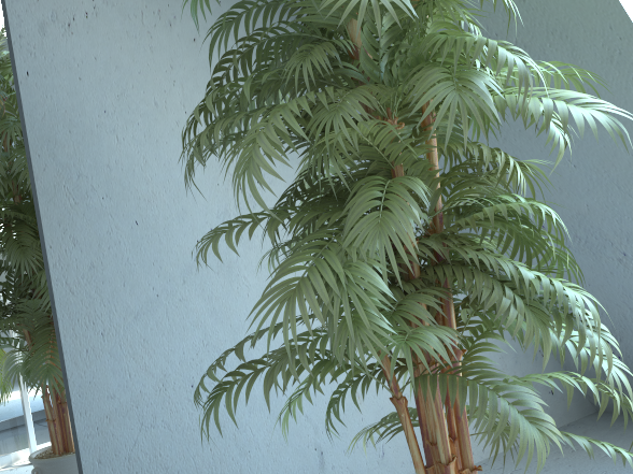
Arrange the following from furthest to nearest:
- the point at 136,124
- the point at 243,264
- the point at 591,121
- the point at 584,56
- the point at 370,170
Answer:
the point at 243,264 → the point at 136,124 → the point at 584,56 → the point at 370,170 → the point at 591,121

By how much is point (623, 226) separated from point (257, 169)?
6.03 ft

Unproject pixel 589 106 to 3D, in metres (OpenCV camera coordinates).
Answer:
(0.48, -0.23, 1.70)

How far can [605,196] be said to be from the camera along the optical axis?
303 cm

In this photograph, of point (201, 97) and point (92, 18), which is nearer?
point (92, 18)

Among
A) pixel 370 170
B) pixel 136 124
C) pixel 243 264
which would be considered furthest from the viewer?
pixel 243 264

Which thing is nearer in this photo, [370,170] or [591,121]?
[591,121]

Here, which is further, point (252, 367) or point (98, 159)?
point (98, 159)

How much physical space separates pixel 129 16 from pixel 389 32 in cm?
118

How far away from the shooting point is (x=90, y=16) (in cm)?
276

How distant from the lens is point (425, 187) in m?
1.86

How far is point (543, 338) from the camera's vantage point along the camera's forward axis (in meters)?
1.81

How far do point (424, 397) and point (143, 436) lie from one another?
1.19 m

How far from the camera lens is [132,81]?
9.30 feet

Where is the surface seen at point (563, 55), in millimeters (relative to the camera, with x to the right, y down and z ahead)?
(693, -511, 2685)

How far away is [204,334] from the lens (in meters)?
2.92

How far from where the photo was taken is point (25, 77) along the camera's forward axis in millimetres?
2628

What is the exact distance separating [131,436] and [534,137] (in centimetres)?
152

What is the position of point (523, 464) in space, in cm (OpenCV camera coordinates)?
(74, 81, 348)

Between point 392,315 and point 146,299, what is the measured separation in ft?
3.90

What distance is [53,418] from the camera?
2631mm

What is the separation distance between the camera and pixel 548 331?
6.01 ft

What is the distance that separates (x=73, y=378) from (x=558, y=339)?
4.65 ft
